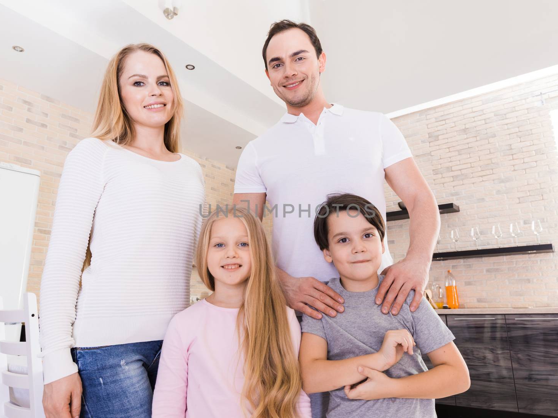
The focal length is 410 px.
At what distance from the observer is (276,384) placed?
1112mm

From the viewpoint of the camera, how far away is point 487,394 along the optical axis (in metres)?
3.54

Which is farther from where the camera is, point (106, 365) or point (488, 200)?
point (488, 200)

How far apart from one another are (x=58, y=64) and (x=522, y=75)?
4.36 m

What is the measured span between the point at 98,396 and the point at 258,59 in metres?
3.63

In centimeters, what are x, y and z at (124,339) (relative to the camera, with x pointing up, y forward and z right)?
(-34, 109, -40)

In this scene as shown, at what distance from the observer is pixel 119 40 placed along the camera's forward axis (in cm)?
326

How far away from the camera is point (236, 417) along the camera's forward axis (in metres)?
1.10

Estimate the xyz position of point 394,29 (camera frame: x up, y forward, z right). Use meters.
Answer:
(1.55, 3.53, 0.99)

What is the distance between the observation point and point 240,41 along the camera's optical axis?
12.6 ft

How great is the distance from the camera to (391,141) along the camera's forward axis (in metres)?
1.47

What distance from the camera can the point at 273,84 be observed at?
1.63 m

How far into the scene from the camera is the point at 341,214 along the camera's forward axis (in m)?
1.28

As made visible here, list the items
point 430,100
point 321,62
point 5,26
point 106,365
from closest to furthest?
1. point 106,365
2. point 321,62
3. point 5,26
4. point 430,100

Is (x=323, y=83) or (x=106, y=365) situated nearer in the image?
(x=106, y=365)

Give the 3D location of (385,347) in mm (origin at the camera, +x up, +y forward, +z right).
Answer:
(-352, 1041, 269)

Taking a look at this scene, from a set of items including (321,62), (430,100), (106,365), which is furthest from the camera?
(430,100)

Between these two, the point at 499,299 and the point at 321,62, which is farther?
the point at 499,299

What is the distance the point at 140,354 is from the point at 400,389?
0.70 m

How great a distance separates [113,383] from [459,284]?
164 inches

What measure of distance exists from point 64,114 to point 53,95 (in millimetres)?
197

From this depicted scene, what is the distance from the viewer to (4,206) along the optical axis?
2.91 m

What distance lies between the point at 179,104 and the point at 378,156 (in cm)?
72
